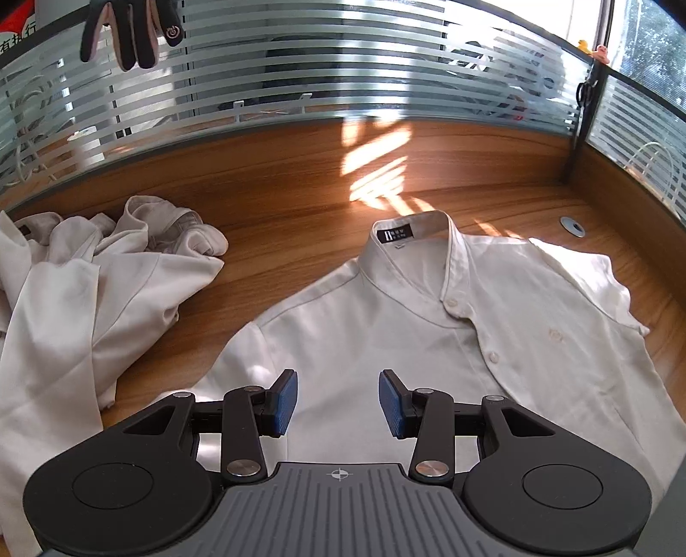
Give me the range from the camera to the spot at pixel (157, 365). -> about 27.7 cm
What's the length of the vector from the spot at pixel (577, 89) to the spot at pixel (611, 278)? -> about 40.8 cm
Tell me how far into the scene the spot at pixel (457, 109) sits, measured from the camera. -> about 41.9 cm
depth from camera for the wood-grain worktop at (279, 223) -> about 43.1 cm
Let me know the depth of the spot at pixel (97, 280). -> about 24.0 cm
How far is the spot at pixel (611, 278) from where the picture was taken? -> about 39.6 cm
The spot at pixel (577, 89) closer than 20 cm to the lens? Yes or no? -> no
